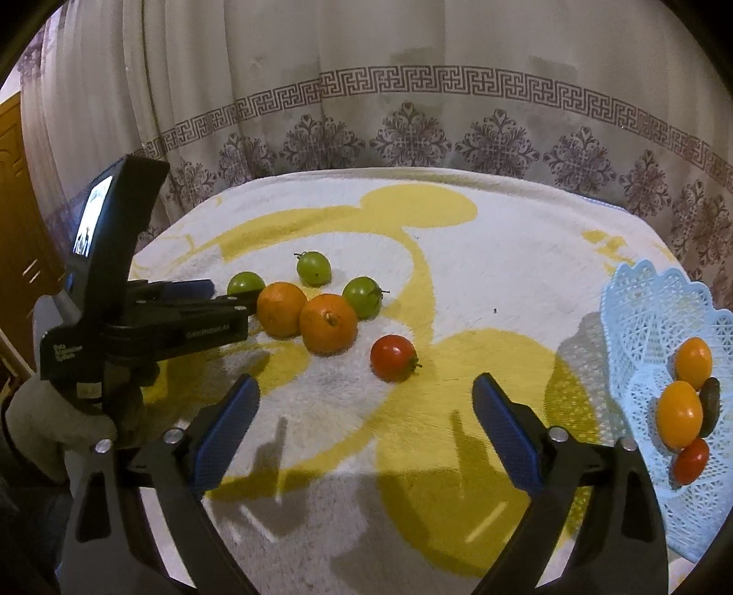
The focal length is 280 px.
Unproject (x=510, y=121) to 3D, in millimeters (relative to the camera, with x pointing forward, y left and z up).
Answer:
(340, -235, 286)

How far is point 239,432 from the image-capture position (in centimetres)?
9.0

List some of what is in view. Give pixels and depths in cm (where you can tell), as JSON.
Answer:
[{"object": "wooden door", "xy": [19, 220]}, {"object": "blue lace basket", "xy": [642, 316]}, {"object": "patterned curtain", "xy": [412, 128], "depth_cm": 41.9}, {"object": "red tomato", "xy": [393, 357], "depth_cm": 16.0}]

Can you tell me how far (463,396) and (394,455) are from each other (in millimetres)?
53

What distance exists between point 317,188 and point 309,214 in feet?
0.291

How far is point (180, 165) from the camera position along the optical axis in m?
0.475

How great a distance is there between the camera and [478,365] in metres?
0.166

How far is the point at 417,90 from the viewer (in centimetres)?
36.1

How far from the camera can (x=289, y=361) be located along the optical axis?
0.620 ft

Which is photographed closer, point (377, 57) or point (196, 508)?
point (196, 508)

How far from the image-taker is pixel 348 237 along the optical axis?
29.0 cm

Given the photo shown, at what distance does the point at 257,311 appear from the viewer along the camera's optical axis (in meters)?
0.196

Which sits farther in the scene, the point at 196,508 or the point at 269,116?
the point at 269,116

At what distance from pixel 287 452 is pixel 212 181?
1.855ft

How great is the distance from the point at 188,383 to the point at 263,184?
0.374 meters

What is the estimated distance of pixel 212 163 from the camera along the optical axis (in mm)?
483

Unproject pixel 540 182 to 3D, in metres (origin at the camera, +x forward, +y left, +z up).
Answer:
(0.399, -0.315, 0.210)

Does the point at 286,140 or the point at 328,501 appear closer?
the point at 328,501
